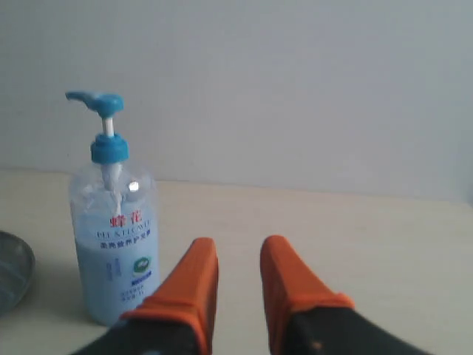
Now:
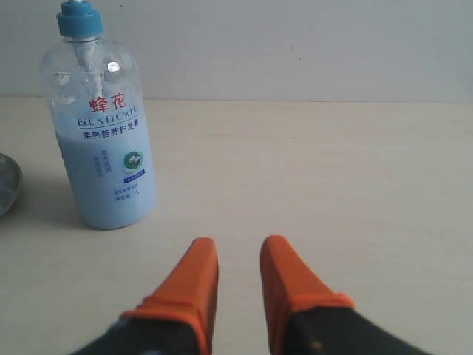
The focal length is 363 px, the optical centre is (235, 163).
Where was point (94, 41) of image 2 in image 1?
[121, 168]
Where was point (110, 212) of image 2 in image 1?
[115, 311]
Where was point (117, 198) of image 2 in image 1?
[124, 299]
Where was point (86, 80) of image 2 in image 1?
[109, 200]
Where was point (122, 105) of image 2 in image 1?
[138, 220]
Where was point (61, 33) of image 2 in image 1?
[92, 160]
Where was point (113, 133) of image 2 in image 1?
[127, 243]
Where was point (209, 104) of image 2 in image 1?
[212, 188]
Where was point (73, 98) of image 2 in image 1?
[96, 214]
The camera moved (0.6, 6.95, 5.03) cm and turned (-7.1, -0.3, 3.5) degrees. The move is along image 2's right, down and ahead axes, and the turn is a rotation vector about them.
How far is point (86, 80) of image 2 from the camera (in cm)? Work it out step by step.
Match in image 1: (109, 200)
Lens distortion: small
With the camera's turn undone = (109, 200) rotated by (7.1, 0.3, -3.5) degrees = (113, 162)
Parallax in y = 162 − 80 = 82 px
Pixels from centre = 162 − 163 = -1 px
Depth = (focal length × move down − pixels from centre × move ahead) ÷ parallax = (363 × 6.95 − (-1) × 5.03) ÷ 82 = (2522.85 − (-5.03)) ÷ 82 = 2527.88 ÷ 82 = 30.8 cm
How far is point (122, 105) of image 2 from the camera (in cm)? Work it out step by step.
Match in image 1: (138, 220)
Lens distortion: small
With the camera's turn undone = (138, 220) rotated by (7.1, 0.3, -3.5) degrees = (143, 180)
Parallax in y = 180 − 105 = 75 px
Pixels from centre = 180 − 163 = 17 px
Depth = (focal length × move down − pixels from centre × move ahead) ÷ parallax = (363 × 6.95 − 17 × 5.03) ÷ 75 = (2522.85 − 85.51) ÷ 75 = 2437.34 ÷ 75 = 32.5 cm
